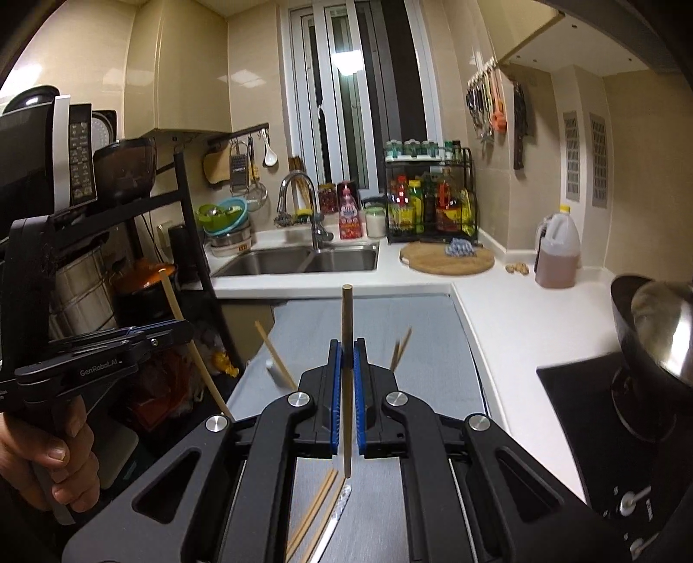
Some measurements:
From the lens, the surface at x=403, y=244 is about 113 centimetres away.
The camera sees the surface at x=333, y=197 at a depth of 128 centimetres.
From where the picture was taken, the surface at x=137, y=175 is about 54 centimetres away.
Depth comparison of the surface at x=364, y=481 and the surface at x=197, y=339: the farther is the surface at x=197, y=339.
The estimated depth of the surface at x=154, y=220 from the camera is 95 centimetres.
The range from the camera to the surface at x=410, y=403 is 8 centimetres.
